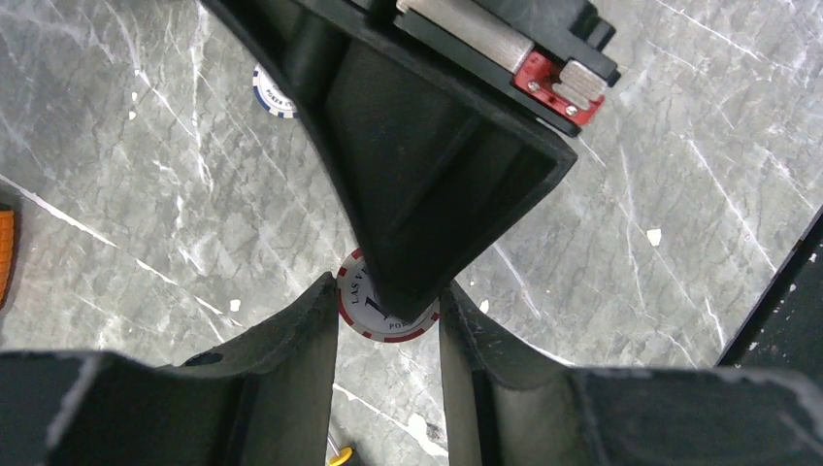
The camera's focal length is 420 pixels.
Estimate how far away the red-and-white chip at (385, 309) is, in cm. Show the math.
True span ≈ 3.9 cm
Edges: (336, 275), (421, 334)
Span in the image = √((421 - 336)² + (334 - 275)²) = 103 px
Depth = focal length · true span / span in the image = 420 · 3.9 / 103 = 15.9 cm
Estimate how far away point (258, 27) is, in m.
0.09
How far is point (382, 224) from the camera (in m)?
0.12
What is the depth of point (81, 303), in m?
0.24
